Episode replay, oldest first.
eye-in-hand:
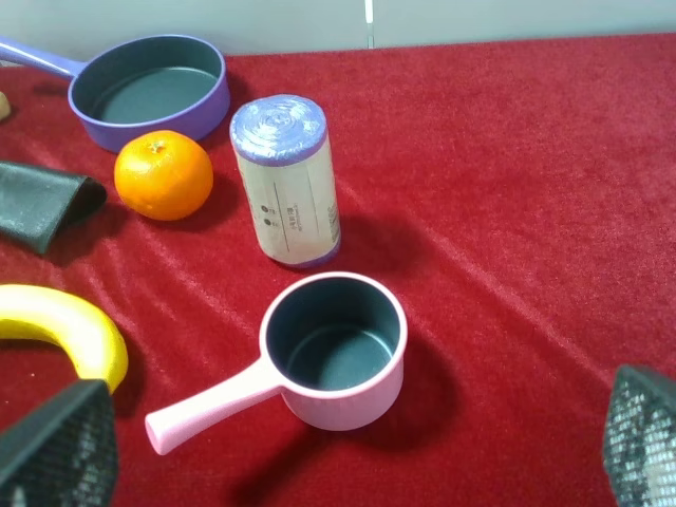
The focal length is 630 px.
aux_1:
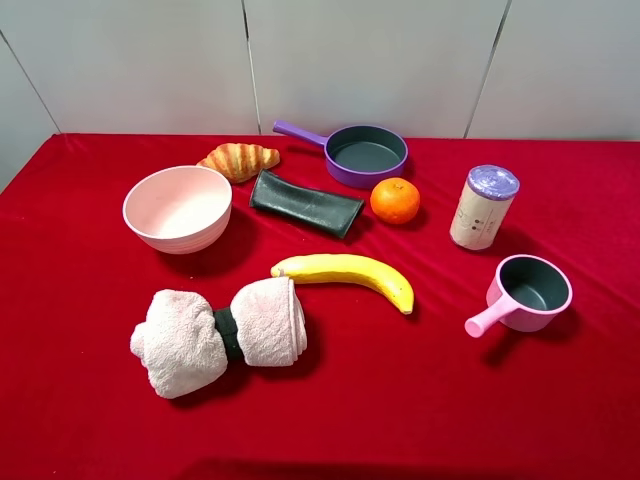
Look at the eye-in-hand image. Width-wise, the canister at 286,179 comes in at 6.0 cm.
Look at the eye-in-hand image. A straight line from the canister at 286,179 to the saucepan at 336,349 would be 11.7 cm long.
